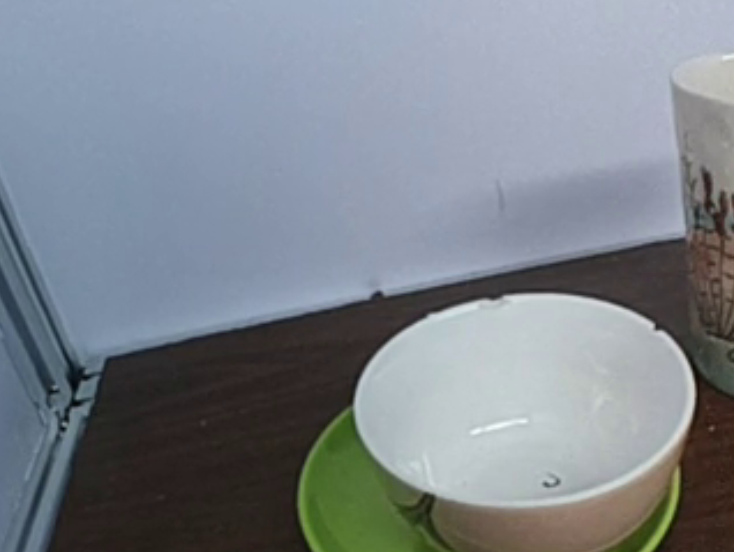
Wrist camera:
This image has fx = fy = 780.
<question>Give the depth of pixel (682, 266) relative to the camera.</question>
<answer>It's about 17.6 in away.</answer>
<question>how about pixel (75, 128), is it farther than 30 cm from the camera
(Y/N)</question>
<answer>Y</answer>
